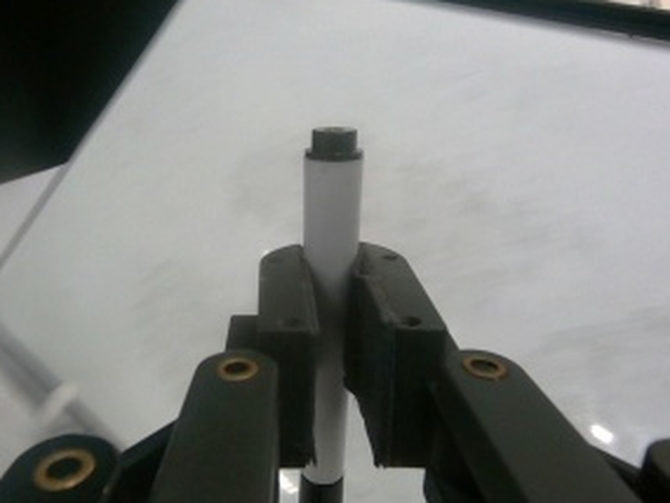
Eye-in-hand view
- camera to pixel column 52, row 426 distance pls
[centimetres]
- 28.5 cm.
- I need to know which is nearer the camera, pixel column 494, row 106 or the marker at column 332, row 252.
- The marker at column 332, row 252.
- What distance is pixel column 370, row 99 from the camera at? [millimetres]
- 283 mm.
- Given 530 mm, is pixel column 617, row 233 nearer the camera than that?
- Yep.
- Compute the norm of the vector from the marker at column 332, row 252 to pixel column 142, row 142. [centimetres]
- 27.0 cm.
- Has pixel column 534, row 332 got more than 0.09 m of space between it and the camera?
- Yep.
